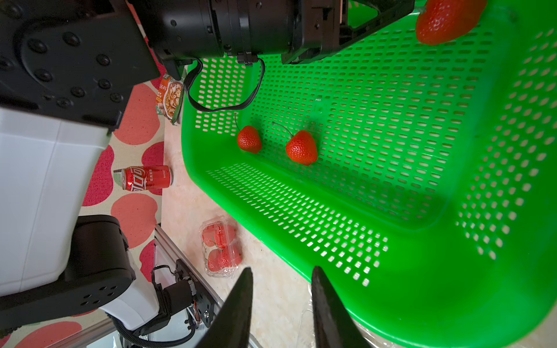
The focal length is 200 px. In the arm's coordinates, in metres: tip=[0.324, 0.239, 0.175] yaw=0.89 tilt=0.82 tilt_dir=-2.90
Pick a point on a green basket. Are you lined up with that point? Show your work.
Green basket: at (420, 210)
Where the gripper would land if lowered straight down: (367, 224)
Offset right in the image ~ 0.043 m
Offset up in the image ~ 0.015 m
Image right, in the arm's axes = (cos(yaw), sin(yaw)) = (cos(0.89), sin(0.89)) = (0.629, 0.777)
Image up, in the arm's axes = (-sin(yaw), cos(yaw)) = (-0.777, 0.629)
Move = offset right * image right + offset up * image up = 0.043 * (0.629, 0.777) + 0.015 * (-0.777, 0.629) = (0.015, 0.043) m
Goal = tip + move = (0.324, 0.239) + (0.015, 0.043) = (0.339, 0.282) m
Distance to move = sqrt(0.015**2 + 0.043**2) = 0.046 m
Lined up (within 0.02 m)? 0.046 >= 0.02, so no
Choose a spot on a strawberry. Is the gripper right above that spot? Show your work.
Strawberry: at (449, 18)
Where the gripper would land if lowered straight down: (367, 224)
Offset right in the image ~ 0.063 m
Offset up in the image ~ 0.162 m
Image right, in the arm's axes = (cos(yaw), sin(yaw)) = (cos(0.89), sin(0.89)) = (0.629, 0.777)
Image up, in the arm's axes = (-sin(yaw), cos(yaw)) = (-0.777, 0.629)
Move = offset right * image right + offset up * image up = 0.063 * (0.629, 0.777) + 0.162 * (-0.777, 0.629) = (-0.086, 0.151) m
Goal = tip + move = (0.324, 0.239) + (-0.086, 0.151) = (0.238, 0.390) m
Distance to move = sqrt((-0.086)**2 + 0.151**2) = 0.174 m
Lined up (within 0.02 m)? 0.174 >= 0.02, so no
